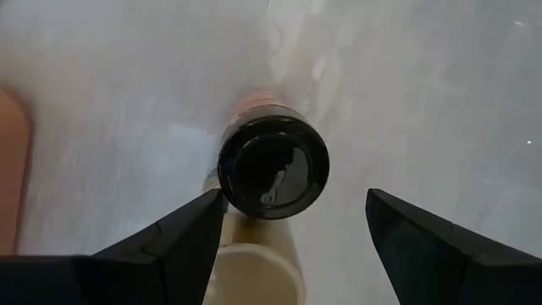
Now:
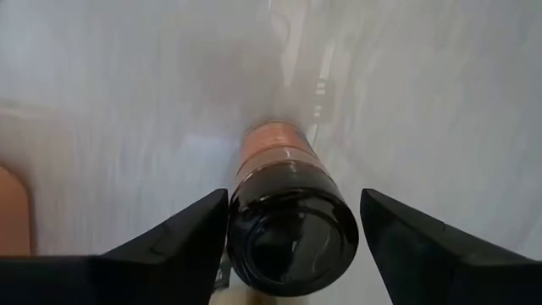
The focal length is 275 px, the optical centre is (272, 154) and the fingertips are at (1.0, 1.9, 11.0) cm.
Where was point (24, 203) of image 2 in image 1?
[25, 136]
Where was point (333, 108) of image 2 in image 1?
[319, 104]
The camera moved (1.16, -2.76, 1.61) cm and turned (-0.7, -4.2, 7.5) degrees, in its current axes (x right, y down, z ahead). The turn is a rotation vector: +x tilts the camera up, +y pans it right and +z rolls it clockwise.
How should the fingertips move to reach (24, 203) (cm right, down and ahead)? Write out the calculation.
Same point in image 1: (25, 136)
Lens distortion: small
With the camera's turn undone = (25, 136) rotated by (0.7, 4.2, -7.5) degrees = (59, 163)
Parallax in y = 163 - 203 = -40 px
Pixels from centre = 163 - 154 = 9 px
Depth = (focal length * move down - pixels from centre * move ahead) / parallax = (275 * (-2.76) - 9 * 1.61) / (-40) = (-759 - 14.49) / (-40) = -773.49 / (-40) = 19.3 cm
Right of the camera ≈ -17.6 cm
Down from the camera ≈ 3.5 cm
From the fingertips = (right, down, depth) - fingertips = (-17.6, 3.5, 19.3) - (1.0, 1.9, 11.0) = (-18.6, 1.6, 8.3) cm
Is that point where the fingertips would close? no
